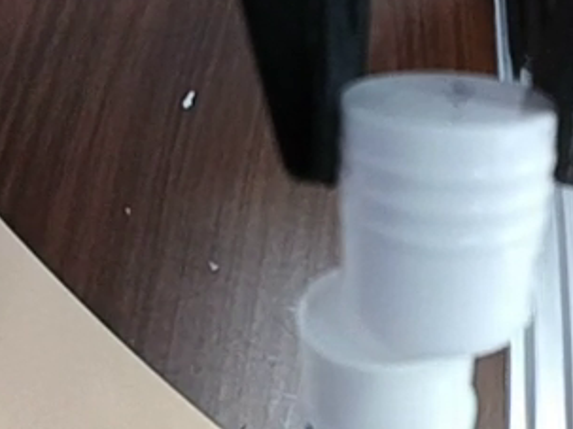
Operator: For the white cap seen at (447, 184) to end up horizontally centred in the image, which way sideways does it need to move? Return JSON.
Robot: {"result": "left"}
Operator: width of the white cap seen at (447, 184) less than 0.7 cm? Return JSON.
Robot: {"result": false}
